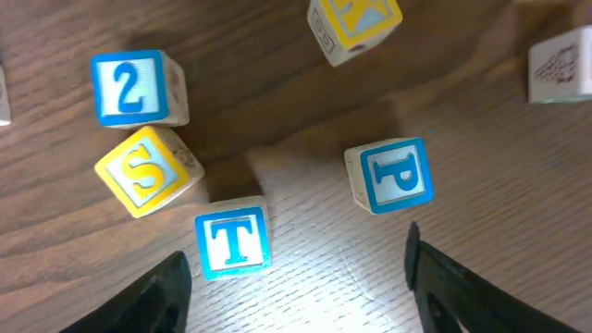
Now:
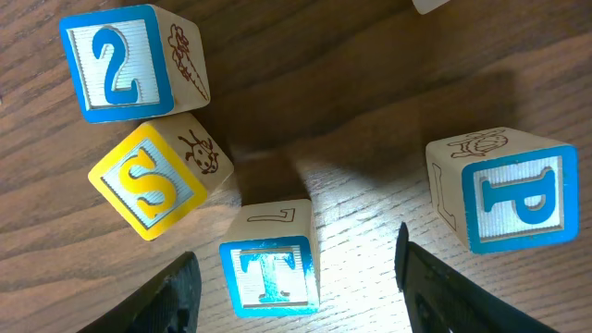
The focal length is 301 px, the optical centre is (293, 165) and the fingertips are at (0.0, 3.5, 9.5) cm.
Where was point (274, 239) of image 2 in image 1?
[237, 210]
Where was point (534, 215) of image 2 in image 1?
[407, 185]
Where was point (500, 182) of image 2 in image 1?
[384, 163]
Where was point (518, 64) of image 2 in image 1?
[395, 97]
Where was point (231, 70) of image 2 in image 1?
[205, 100]
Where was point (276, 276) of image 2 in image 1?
[239, 242]
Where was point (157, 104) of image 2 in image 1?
[156, 113]
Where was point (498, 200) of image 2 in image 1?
[384, 175]
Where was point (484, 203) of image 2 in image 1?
[376, 178]
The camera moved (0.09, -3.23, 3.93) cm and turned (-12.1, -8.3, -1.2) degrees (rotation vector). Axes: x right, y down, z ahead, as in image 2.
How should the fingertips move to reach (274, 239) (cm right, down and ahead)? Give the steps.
Same point in image 1: (237, 210)
Lens distortion: small
Without the rotation = (237, 210) rotated by (12.1, 8.3, 1.2) degrees = (281, 145)
Disparity in y = 145 - 239 = -94 px
Pixels from centre = 145 - 165 = -20 px
Depth = (focal length * move down - pixels from centre * move ahead) / disparity = (301 * (-3.23) - (-20) * 3.93) / (-94) = (-972.23 - (-78.6)) / (-94) = -893.63 / (-94) = 9.5 cm
Right of the camera = (x - centre x) * depth / focal length = (274 - 293) * 9.5 / 301 = -0.6 cm
Down from the camera = (y - centre y) * depth / focal length = (239 - 165) * 9.5 / 301 = 2.3 cm
From the fingertips = (right, down, depth) - fingertips = (-0.6, 2.3, 9.5) - (0.0, 3.5, 9.5) = (-0.6, -1.2, 0.0) cm
Would closing now pinch that exact spot? maybe
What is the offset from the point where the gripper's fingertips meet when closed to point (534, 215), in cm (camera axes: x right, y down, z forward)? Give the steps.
Same point in image 1: (407, 185)
Lens distortion: small
Without the rotation = (407, 185) rotated by (12.1, 8.3, 1.2) degrees = (462, 123)
Disparity in y = 123 - 215 = -92 px
Pixels from centre = 123 - 165 = -42 px
Depth = (focal length * move down - pixels from centre * move ahead) / disparity = (301 * (-3.23) - (-42) * 3.93) / (-92) = (-972.23 - (-165.06)) / (-92) = -807.17 / (-92) = 8.8 cm
Right of the camera = (x - centre x) * depth / focal length = (534 - 293) * 8.8 / 301 = 7.0 cm
Down from the camera = (y - centre y) * depth / focal length = (215 - 165) * 8.8 / 301 = 1.5 cm
From the fingertips = (right, down, depth) - fingertips = (7.0, 1.5, 8.8) - (0.0, 3.5, 9.5) = (7.0, -2.0, -0.7) cm
Would closing now pinch that exact spot? no
